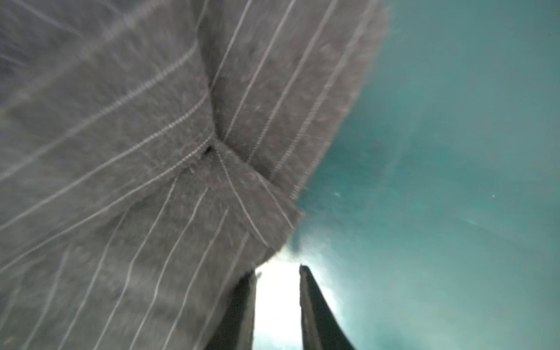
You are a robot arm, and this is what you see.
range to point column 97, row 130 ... 6.2 centimetres.
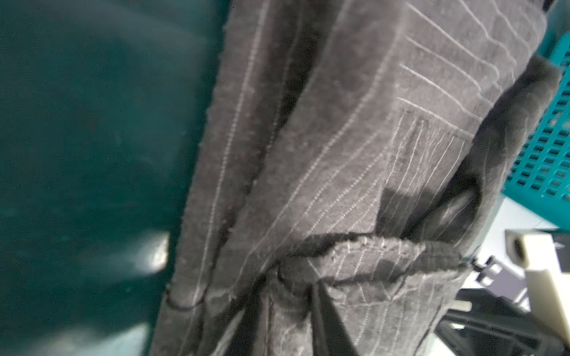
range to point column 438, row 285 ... 14.1 centimetres.
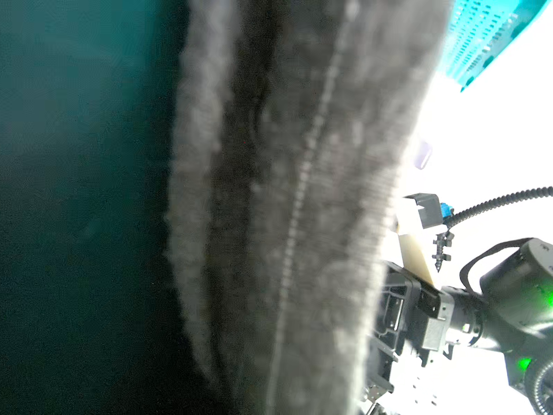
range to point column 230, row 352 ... 6.1 centimetres.
